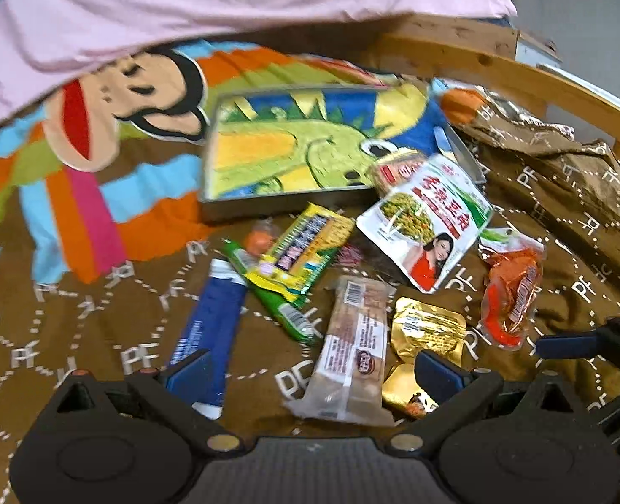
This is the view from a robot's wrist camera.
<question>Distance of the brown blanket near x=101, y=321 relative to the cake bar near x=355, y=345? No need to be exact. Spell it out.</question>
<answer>two hundred thirteen millimetres</answer>
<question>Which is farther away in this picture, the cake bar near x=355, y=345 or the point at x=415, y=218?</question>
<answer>the point at x=415, y=218</answer>
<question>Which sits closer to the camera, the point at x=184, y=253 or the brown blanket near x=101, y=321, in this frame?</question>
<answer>the brown blanket near x=101, y=321</answer>
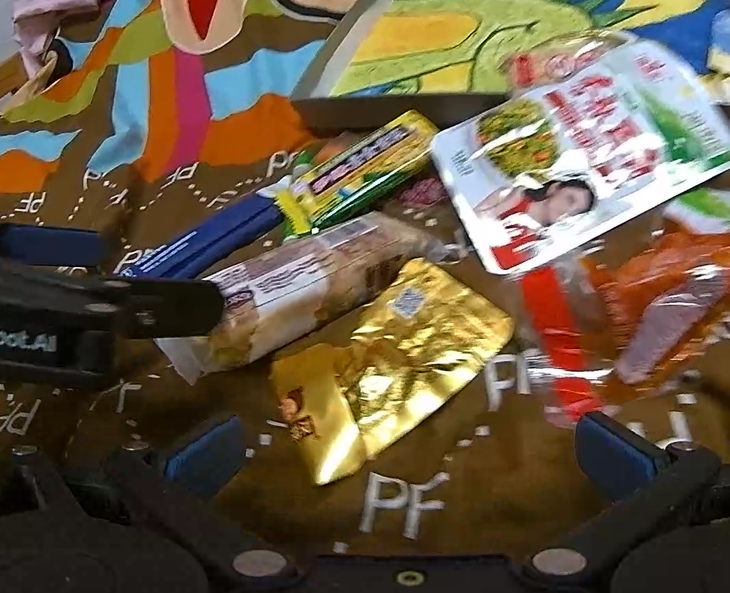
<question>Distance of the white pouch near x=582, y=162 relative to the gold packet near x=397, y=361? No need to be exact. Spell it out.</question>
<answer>one hundred thirty-eight millimetres</answer>
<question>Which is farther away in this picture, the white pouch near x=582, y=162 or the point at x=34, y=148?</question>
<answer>the point at x=34, y=148</answer>
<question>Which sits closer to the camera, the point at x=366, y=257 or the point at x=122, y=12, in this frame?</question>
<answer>the point at x=366, y=257</answer>
